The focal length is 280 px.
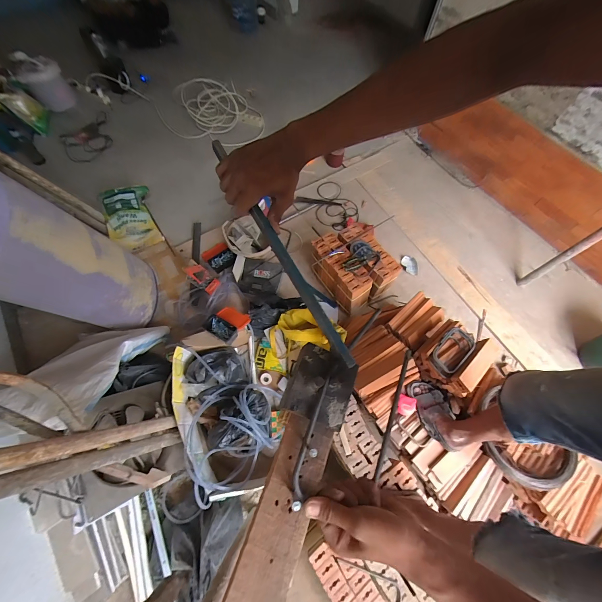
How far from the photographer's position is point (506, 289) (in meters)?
1.513

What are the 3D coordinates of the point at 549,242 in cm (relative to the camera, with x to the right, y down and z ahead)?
(143.1, -33.5, 160.6)

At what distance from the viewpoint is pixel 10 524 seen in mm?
822

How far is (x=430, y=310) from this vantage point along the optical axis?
3.871ft

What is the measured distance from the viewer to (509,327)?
1.422 metres

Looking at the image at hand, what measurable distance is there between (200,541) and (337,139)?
117.7cm

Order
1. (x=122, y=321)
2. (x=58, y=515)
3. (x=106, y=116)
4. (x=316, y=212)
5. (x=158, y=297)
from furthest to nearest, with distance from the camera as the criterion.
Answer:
1. (x=106, y=116)
2. (x=316, y=212)
3. (x=158, y=297)
4. (x=122, y=321)
5. (x=58, y=515)

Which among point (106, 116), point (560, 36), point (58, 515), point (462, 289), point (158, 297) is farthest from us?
point (106, 116)

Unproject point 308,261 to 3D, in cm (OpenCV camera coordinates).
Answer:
(4.1, -21.9, 154.1)

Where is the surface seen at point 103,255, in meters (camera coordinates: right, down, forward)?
(-0.811, -0.186, 1.144)

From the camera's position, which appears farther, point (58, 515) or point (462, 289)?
point (462, 289)

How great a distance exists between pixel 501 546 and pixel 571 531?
0.697m

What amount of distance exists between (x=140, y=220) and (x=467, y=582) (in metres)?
1.754

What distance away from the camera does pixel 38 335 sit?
1312 mm

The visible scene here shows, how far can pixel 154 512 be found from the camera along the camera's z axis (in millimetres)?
1011

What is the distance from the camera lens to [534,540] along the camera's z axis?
19.38 inches

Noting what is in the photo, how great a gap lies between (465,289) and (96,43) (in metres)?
2.857

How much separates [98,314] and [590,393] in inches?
58.06

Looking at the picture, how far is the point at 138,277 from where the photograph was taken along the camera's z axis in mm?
1294

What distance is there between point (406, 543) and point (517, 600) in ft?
0.349

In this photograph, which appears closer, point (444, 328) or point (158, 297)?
point (444, 328)

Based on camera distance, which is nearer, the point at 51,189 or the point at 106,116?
the point at 51,189

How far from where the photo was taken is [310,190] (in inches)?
69.07
